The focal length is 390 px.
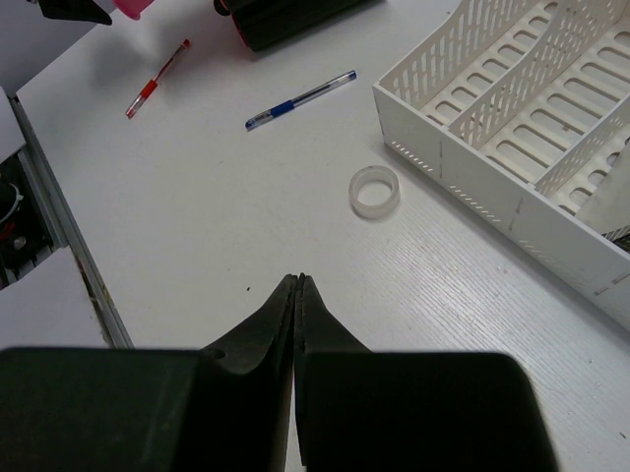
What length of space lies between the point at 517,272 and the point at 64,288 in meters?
0.513

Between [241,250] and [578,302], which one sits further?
[241,250]

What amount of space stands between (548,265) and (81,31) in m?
0.854

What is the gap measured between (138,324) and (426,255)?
324mm

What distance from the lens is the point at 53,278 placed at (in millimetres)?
490

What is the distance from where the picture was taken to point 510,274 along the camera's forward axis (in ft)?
1.110

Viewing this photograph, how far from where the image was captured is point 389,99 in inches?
13.44

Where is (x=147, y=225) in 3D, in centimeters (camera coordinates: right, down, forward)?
(-21.1, -2.0, 48.2)

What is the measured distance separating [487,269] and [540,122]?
0.162 meters

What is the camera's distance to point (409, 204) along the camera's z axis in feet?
1.279

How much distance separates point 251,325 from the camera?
94 mm

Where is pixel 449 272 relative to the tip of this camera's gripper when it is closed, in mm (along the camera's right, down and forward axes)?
(130, 12, 205)

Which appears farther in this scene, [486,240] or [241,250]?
[241,250]

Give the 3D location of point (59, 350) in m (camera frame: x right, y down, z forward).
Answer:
(-0.023, 0.010, 0.034)

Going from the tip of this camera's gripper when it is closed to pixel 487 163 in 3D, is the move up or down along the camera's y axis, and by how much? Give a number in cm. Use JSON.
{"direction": "up", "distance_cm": 7.5}

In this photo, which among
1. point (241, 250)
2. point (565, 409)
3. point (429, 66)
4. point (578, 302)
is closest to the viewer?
point (565, 409)

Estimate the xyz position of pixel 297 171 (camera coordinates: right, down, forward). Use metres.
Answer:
(-0.020, -0.081, 0.444)

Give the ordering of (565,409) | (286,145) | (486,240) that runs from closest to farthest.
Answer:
1. (565,409)
2. (486,240)
3. (286,145)

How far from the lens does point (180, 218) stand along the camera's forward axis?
0.470 meters

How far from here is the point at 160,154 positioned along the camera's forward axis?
520 mm

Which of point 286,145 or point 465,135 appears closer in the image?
point 465,135

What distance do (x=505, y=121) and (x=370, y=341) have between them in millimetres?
253

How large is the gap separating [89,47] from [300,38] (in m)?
0.414

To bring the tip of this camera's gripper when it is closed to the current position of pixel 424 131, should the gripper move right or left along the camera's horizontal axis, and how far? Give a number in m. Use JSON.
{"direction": "right", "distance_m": 0.101}

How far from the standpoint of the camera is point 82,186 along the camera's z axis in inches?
21.47

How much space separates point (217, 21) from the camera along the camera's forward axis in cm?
59.1

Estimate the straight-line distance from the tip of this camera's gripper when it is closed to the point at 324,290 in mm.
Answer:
237
